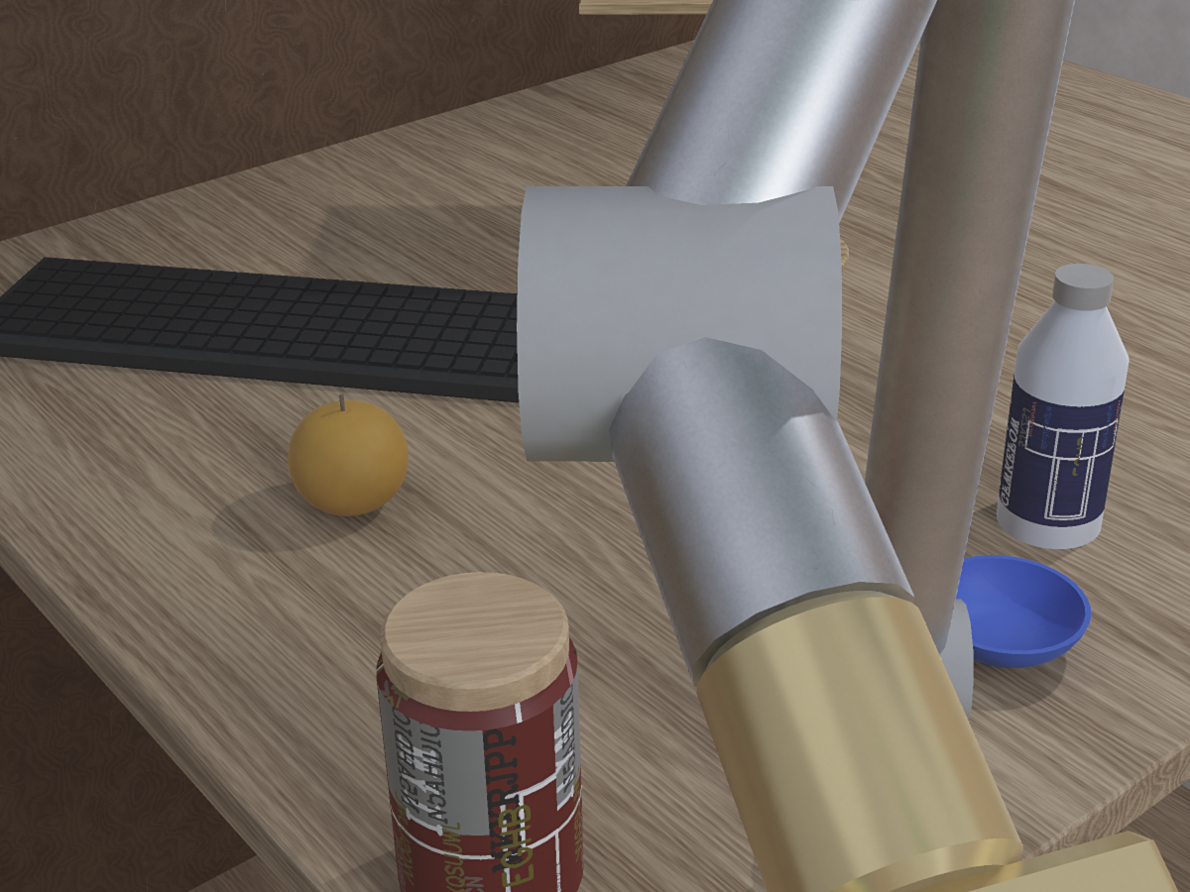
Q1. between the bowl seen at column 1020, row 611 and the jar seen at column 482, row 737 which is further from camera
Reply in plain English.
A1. My answer is the bowl.

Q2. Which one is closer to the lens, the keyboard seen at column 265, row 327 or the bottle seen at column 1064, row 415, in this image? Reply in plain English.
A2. Should be the bottle.

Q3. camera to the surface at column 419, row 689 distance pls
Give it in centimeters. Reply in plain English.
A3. Roughly 65.4 cm.

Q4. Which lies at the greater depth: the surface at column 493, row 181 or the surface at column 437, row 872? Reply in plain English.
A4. The surface at column 493, row 181 is more distant.

